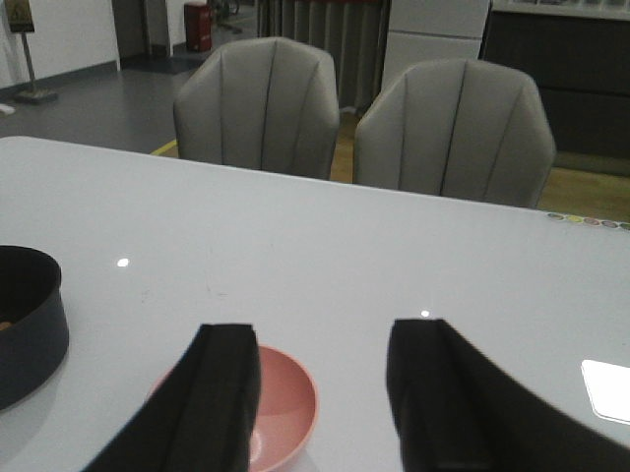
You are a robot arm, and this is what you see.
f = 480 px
The camera is separated from the point at (470, 176) by 4 ft.
From the camera's viewpoint, the farther of the point at (496, 81) and the point at (405, 333) is the point at (496, 81).
The point at (470, 176) and the point at (405, 333) sit about 4 ft from each other.
